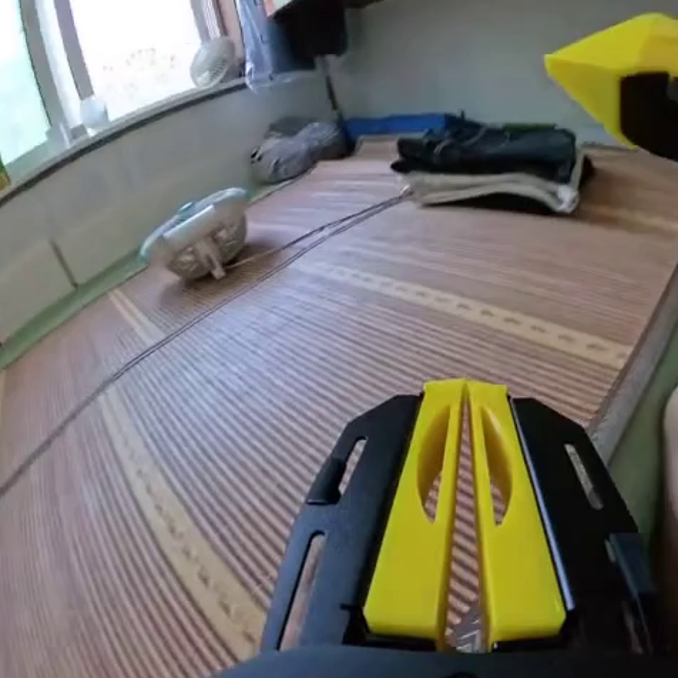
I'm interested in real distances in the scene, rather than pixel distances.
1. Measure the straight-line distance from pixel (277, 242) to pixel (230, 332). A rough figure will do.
It's about 0.48 m.
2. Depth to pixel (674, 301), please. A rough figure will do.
It's about 0.49 m away.
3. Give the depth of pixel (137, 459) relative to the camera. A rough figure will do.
The depth is 0.62 m.
